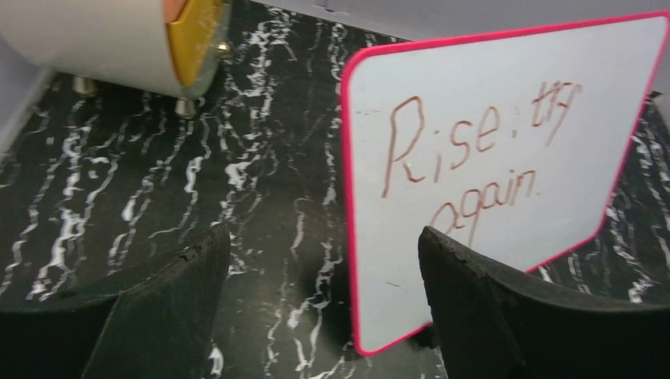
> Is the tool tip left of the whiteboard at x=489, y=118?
yes
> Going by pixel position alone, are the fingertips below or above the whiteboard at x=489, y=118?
below
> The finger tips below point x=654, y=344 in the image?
no
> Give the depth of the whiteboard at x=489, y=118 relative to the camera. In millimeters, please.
297
